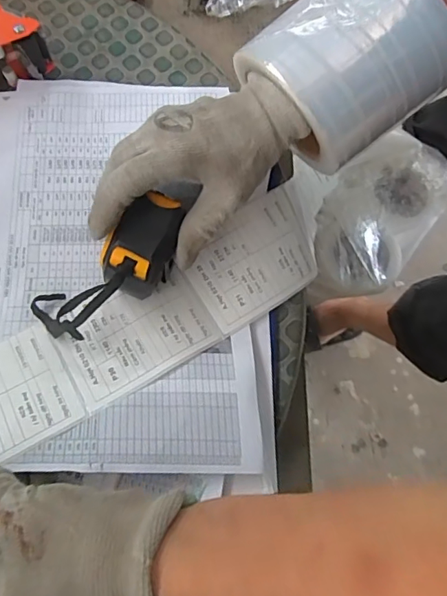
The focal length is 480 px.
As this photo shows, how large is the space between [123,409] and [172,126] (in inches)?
7.33

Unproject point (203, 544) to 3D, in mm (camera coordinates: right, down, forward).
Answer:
(-13, 106, 241)

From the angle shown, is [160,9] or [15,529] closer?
[15,529]

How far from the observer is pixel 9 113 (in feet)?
1.17

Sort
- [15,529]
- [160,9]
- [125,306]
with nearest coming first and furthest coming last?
[15,529]
[125,306]
[160,9]

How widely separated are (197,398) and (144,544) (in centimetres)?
11.7

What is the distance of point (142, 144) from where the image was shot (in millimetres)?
289

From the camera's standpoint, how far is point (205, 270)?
0.37 metres

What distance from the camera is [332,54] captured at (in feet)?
0.96

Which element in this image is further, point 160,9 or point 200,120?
point 160,9

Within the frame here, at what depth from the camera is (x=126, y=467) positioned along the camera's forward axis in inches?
12.22

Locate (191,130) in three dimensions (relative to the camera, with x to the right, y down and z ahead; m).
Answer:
(-0.020, -0.104, 0.283)

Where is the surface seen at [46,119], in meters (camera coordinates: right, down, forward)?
(-0.146, -0.147, 0.358)

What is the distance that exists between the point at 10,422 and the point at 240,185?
0.693 feet

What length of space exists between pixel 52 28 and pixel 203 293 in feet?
0.92

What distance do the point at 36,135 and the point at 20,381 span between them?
19.2 cm

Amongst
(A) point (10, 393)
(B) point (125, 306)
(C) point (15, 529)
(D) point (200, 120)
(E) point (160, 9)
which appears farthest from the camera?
(E) point (160, 9)

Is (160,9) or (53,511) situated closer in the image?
(53,511)

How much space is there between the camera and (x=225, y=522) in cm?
25.2

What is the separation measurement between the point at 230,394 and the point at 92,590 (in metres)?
0.15

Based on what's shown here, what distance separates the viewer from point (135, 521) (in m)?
0.24

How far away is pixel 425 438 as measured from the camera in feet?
3.80

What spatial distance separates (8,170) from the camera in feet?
1.15
